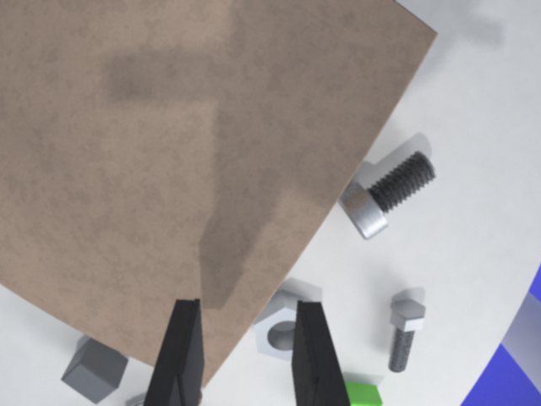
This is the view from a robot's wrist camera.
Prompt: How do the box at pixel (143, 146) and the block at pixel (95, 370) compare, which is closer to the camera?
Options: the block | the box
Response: the box

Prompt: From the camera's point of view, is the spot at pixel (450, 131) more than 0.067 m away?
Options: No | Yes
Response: Yes

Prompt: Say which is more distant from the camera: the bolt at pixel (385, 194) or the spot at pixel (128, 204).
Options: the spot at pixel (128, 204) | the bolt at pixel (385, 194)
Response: the bolt at pixel (385, 194)

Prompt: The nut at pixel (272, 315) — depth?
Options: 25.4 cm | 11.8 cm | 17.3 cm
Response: 17.3 cm

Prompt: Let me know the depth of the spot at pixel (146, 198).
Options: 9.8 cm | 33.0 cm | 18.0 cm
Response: 9.8 cm

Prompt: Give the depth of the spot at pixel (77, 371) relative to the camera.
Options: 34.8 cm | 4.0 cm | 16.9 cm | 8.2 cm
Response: 16.9 cm

